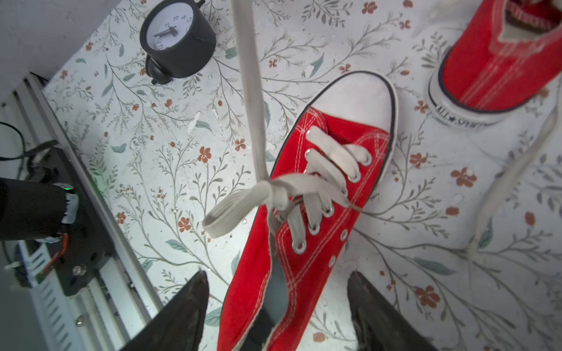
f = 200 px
### What is the position of the white shoelace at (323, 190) in cm, measured from the camera along the axes x right, y down, z forward?
(3.0, 1.2, 13.1)

### Quick one: the shoe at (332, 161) relative to the gripper fingertips, in cm, axes x right, y down, z forward?
(4.1, -5.8, 5.7)

### How is the small black round clock positioned relative to the gripper's fingertips? Answer with x, y, z in cm, where the camera axes are x right, y down, z forward.
(-12.2, -20.1, 14.3)

